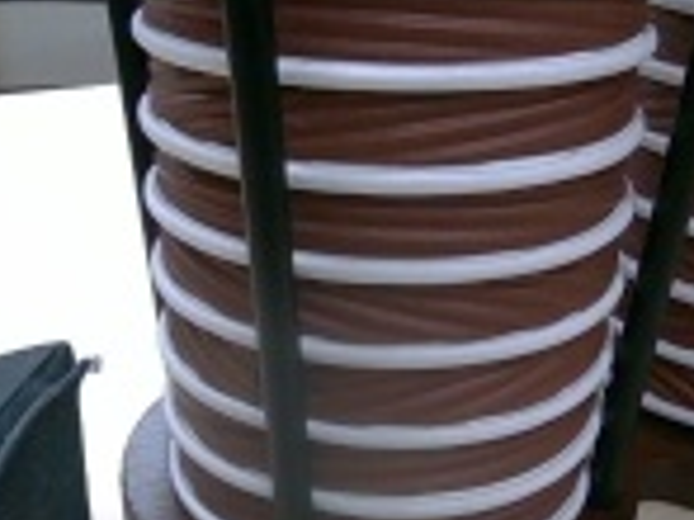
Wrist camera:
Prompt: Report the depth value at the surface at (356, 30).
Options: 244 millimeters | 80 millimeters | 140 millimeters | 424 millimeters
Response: 140 millimeters

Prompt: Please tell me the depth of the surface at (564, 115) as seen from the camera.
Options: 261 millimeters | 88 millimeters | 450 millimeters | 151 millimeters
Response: 151 millimeters

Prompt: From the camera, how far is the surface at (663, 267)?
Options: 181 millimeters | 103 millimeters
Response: 181 millimeters

